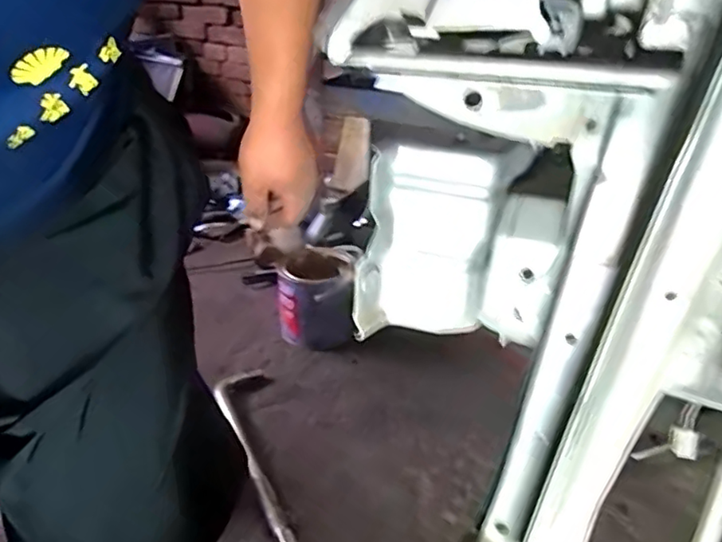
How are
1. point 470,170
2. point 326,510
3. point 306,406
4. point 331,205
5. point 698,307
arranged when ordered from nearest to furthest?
point 698,307, point 470,170, point 326,510, point 306,406, point 331,205

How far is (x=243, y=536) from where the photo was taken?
828 mm

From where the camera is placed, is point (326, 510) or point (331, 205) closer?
point (326, 510)

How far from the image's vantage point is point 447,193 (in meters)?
0.382

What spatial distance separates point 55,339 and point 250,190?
23.4 centimetres

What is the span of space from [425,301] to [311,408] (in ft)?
2.277

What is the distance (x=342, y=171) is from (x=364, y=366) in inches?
37.55

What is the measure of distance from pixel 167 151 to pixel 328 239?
834mm

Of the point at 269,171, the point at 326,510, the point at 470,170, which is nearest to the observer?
the point at 470,170

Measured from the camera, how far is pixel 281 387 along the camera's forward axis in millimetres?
1116

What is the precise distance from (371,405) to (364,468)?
151 millimetres

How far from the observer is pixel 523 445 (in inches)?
14.41

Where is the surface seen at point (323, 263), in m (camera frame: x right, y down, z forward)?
(-0.078, -0.016, 1.254)

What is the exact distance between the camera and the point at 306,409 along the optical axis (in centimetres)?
106.1

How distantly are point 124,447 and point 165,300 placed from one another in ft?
0.428

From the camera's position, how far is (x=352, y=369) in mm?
1146

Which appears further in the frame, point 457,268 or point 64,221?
point 64,221

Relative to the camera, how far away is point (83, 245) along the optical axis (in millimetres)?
464

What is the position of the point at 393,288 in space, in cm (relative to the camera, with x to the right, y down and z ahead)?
(2.3, 1.2, 42.3)

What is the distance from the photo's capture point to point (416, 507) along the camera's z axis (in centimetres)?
88.0

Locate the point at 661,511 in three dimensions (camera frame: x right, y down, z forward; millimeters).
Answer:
(448, 358, 885)

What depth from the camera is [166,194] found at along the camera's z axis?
497 millimetres

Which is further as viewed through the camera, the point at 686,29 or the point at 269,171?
the point at 269,171
